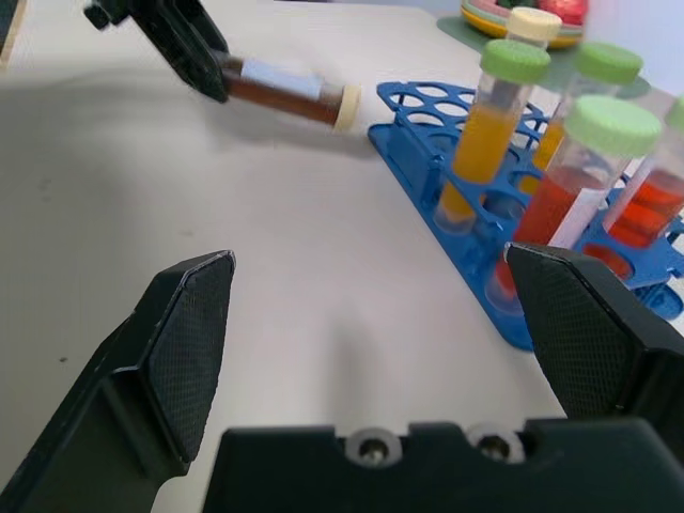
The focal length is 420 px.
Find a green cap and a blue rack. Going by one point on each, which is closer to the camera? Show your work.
Green cap: pixel (511, 61), depth ≈ 20.2 cm
Blue rack: pixel (417, 144), depth ≈ 28.3 cm
Compare the depths: 20.2 < 28.3
Answer: green cap
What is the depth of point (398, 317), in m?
0.217
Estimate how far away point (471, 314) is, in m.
0.226
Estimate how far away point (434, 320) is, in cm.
21.9
